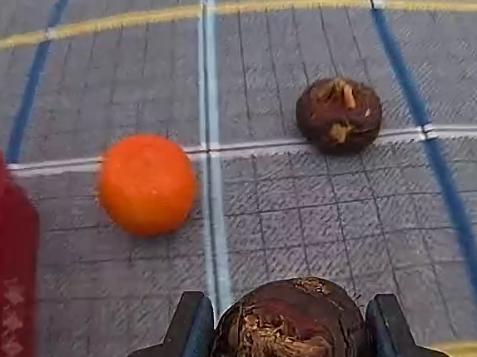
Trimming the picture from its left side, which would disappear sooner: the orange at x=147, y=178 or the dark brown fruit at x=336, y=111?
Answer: The orange.
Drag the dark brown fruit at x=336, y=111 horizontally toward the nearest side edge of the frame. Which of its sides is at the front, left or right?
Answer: Right.
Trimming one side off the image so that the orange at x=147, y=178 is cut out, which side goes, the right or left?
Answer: Left.
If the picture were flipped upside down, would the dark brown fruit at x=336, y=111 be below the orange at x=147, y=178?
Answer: Yes.
